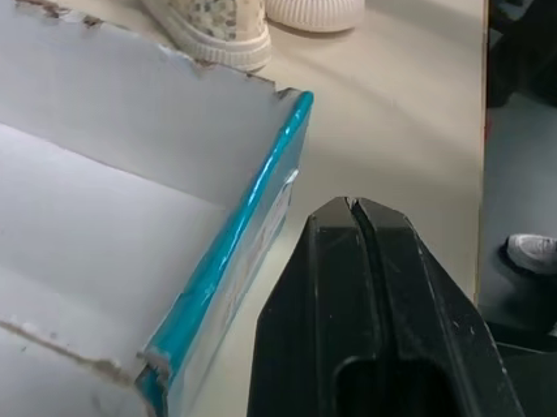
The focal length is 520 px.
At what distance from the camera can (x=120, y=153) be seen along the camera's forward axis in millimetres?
266

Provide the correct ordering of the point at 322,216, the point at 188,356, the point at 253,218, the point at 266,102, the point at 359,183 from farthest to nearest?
1. the point at 359,183
2. the point at 266,102
3. the point at 253,218
4. the point at 188,356
5. the point at 322,216

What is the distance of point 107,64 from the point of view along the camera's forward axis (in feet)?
0.755

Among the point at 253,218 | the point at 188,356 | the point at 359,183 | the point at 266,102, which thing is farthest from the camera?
the point at 359,183

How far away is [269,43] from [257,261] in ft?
0.658

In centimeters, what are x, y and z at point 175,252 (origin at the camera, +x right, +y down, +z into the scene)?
(-4.8, 2.0, 24.7)

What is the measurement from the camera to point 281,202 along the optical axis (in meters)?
0.223

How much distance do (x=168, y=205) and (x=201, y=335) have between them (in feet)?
0.404

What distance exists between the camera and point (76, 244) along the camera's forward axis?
243 millimetres

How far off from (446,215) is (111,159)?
0.189 m

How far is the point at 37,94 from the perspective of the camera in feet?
0.848

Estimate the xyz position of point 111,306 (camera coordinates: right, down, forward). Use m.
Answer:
(-0.071, 0.042, 0.226)

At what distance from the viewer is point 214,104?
225 millimetres

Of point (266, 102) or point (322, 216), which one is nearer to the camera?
point (322, 216)

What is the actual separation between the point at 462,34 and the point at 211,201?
12.46 inches

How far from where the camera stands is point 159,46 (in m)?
0.216

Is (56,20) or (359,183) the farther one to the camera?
(359,183)

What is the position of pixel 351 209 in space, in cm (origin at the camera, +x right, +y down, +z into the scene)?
(1.3, 0.0, 8.9)

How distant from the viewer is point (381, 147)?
0.331 meters

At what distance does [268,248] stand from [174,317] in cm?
11.1

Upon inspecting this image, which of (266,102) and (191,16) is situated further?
(191,16)

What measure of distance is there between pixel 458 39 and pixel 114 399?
428 mm

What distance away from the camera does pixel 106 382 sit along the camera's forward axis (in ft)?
0.400
